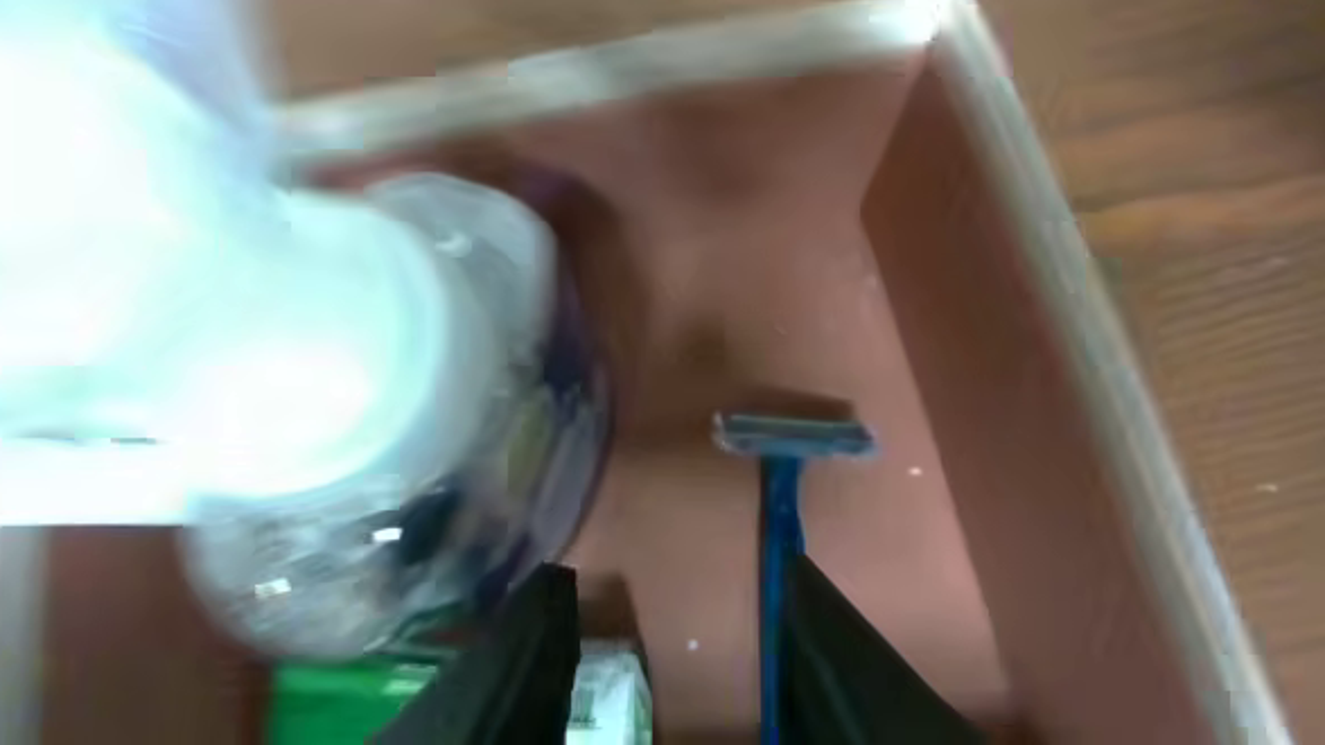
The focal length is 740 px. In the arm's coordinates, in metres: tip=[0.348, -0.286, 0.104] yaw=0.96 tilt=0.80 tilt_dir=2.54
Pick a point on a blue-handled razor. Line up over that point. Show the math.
Blue-handled razor: at (788, 434)
Spot straight below the gripper: (658, 601)
Gap right in the picture ≈ 0.037 m
Gap up in the picture ≈ 0.045 m
Picture right, in the arm's axes = (cos(yaw), sin(yaw)) = (cos(0.96), sin(0.96)) = (0.574, 0.819)
Picture up, in the arm's axes = (-sin(yaw), cos(yaw)) = (-0.819, 0.574)
Move = gap right * picture right + gap up * picture up = 0.037 * (0.574, 0.819) + 0.045 * (-0.819, 0.574) = (-0.016, 0.056) m
Goal = tip + move = (0.348, -0.286) + (-0.016, 0.056) = (0.332, -0.230) m
Distance to move = sqrt((-0.016)^2 + 0.056^2) = 0.058 m
Lined up already (within 0.02 m)? 0.058 >= 0.02, so no
